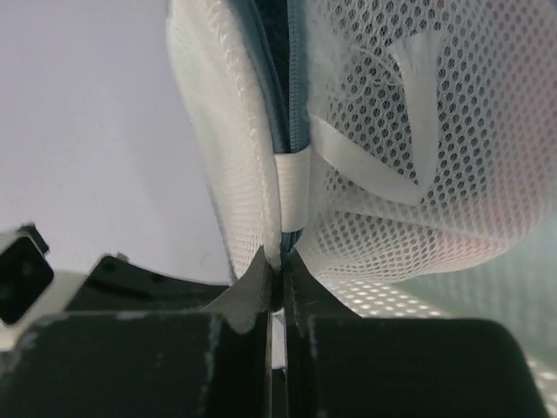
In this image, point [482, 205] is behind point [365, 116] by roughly two centimetres.
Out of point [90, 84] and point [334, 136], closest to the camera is point [334, 136].
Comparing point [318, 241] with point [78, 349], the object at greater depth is point [318, 241].
